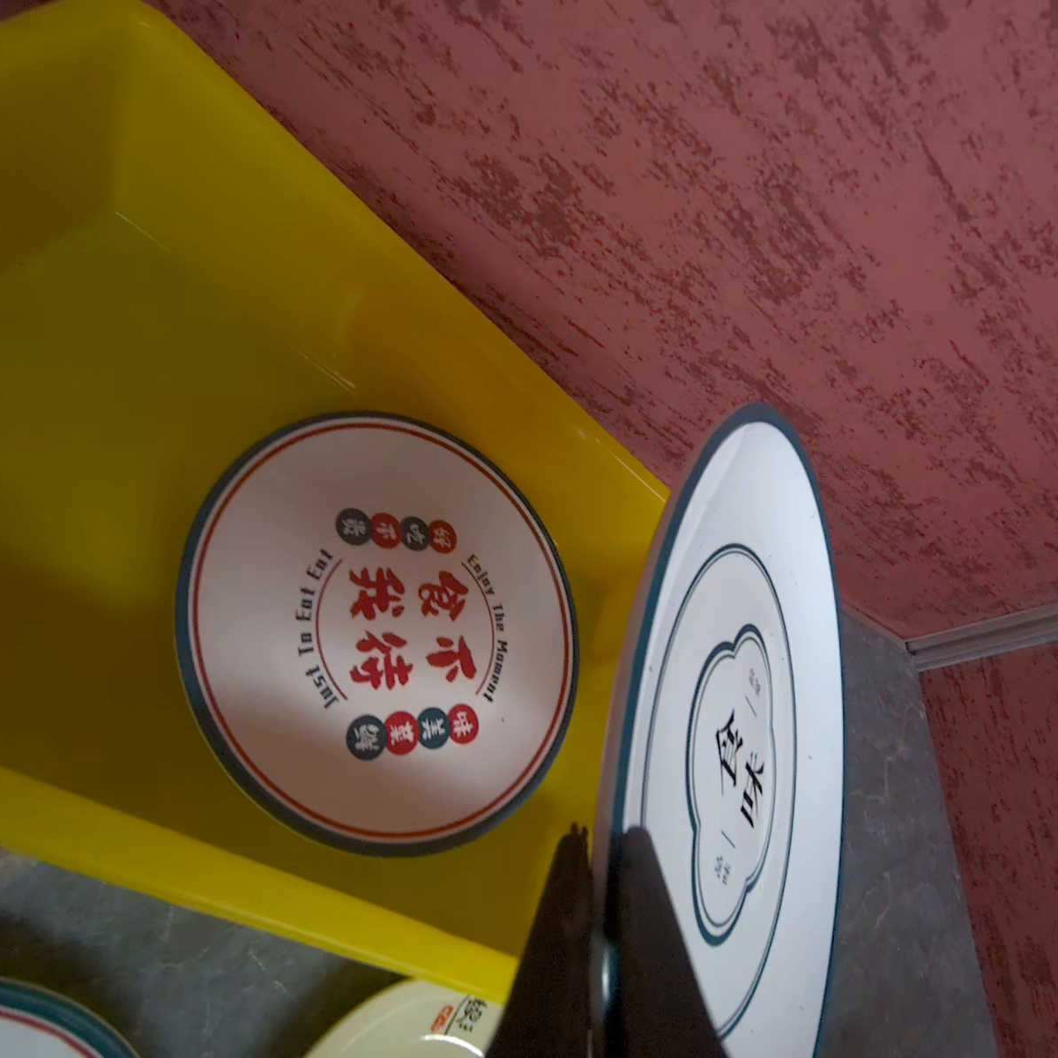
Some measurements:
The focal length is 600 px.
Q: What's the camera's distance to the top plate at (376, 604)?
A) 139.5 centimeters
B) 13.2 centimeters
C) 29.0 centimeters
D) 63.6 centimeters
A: C)
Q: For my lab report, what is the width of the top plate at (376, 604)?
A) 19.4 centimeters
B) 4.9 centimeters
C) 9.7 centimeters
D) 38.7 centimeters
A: A)
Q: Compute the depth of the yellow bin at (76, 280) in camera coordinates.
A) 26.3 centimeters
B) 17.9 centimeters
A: A)
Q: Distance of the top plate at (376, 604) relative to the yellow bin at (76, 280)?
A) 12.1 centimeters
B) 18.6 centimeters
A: B)
